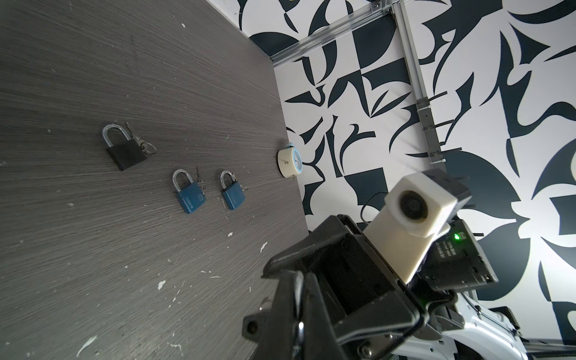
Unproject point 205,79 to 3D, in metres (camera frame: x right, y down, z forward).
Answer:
(-0.184, -0.177, 0.413)

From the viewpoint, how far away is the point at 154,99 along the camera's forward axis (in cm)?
30.5

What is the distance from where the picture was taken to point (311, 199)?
0.787 meters

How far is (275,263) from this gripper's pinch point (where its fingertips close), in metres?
0.048

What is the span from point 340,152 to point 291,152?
222mm

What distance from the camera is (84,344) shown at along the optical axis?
0.191 m

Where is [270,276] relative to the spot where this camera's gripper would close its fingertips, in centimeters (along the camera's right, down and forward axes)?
(-1.7, 1.9, 5.0)

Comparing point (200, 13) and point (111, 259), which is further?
point (200, 13)

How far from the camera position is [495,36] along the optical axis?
1.830ft

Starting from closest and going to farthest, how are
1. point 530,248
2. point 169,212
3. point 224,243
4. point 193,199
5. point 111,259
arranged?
point 111,259 < point 169,212 < point 193,199 < point 224,243 < point 530,248

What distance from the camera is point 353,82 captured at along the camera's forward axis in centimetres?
71.1

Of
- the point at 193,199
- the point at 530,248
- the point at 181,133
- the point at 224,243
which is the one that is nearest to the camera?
the point at 193,199

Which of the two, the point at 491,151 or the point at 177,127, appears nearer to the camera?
the point at 177,127

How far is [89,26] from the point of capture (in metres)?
0.248

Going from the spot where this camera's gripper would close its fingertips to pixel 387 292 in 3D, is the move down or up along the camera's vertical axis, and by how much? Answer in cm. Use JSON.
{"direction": "down", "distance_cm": 3.2}

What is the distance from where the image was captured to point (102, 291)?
210 mm

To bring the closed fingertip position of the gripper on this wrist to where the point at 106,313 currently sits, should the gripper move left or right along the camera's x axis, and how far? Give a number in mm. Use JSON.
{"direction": "left", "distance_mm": 196}

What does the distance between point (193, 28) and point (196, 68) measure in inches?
3.49

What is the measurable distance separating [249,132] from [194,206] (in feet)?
0.850

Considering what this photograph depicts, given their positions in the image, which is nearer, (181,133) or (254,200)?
(181,133)

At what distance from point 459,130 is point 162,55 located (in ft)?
2.488

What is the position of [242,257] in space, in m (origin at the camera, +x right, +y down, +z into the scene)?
(-0.106, 0.160, 0.403)

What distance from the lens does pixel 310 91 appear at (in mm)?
770

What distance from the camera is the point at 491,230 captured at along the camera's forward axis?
0.579m

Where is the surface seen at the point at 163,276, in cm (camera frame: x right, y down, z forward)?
(-17.4, 12.9, 26.5)

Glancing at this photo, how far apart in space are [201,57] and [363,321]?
19.13 inches

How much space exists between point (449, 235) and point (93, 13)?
1.573ft
